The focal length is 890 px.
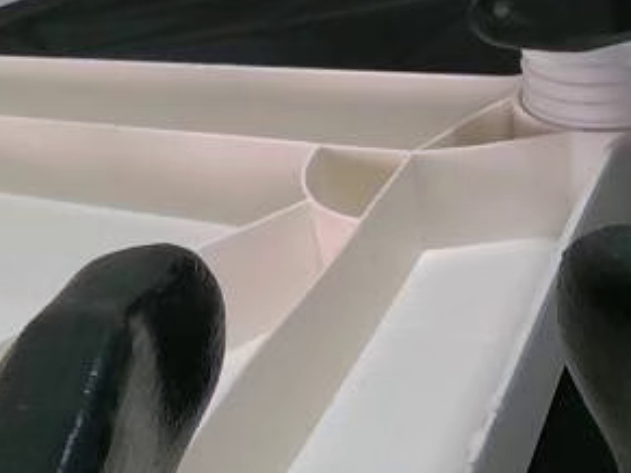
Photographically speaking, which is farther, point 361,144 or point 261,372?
point 361,144

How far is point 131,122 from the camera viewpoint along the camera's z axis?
35.5 centimetres

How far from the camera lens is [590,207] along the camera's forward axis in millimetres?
240

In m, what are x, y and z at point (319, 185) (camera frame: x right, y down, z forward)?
(0.002, -0.016, 0.281)

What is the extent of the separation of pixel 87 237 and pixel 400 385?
0.488 ft

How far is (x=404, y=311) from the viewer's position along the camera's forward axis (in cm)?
24.2

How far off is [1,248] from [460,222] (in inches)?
6.67

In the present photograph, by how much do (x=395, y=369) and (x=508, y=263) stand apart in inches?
2.08

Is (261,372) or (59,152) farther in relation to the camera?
(59,152)

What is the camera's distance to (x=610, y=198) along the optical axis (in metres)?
0.256

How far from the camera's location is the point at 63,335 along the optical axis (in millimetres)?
75

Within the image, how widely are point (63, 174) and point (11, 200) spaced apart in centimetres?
3.1

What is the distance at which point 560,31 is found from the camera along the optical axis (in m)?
0.238

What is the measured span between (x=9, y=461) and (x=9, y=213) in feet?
0.999

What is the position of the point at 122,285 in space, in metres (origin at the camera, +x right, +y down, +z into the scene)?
(-0.018, 0.005, 0.084)

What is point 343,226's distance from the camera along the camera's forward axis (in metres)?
0.260

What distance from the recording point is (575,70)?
0.835ft

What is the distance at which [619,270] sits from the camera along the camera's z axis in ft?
0.294

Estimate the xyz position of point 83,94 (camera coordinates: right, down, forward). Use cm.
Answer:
(-9.4, -5.8, 36.5)

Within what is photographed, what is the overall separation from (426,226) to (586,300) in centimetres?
17.1
